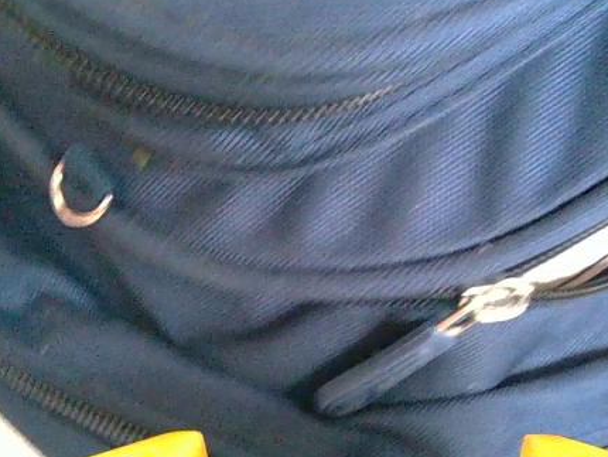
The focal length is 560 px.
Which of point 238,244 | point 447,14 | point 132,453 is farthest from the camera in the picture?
point 238,244

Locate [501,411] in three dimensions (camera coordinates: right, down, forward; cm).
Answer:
(5.1, 4.7, 13.9)

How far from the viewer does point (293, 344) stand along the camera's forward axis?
13.8 centimetres

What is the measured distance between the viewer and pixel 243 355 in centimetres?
14.1

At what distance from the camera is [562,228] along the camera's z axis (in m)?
0.123

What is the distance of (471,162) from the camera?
12.2cm

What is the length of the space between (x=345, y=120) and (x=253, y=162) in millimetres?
22

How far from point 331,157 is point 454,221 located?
0.031 metres

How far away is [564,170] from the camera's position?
4.76 inches

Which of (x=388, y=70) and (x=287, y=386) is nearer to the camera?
(x=388, y=70)

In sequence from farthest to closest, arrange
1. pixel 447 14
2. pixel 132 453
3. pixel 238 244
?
pixel 238 244 > pixel 447 14 > pixel 132 453

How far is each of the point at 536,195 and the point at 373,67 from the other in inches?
1.83

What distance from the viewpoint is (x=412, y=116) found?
0.387 feet

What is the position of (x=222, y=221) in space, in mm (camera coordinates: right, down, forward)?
(-18, -1, 130)

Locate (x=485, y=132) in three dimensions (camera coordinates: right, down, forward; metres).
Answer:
(0.040, -0.021, 0.121)

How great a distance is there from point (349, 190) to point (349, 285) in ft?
0.072

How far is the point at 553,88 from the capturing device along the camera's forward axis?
120 millimetres

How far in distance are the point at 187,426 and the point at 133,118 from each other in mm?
74

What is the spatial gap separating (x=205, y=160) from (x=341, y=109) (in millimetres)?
32

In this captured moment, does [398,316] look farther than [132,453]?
Yes

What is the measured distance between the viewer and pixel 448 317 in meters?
0.131

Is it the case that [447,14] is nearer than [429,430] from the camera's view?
Yes

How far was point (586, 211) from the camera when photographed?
0.122 meters
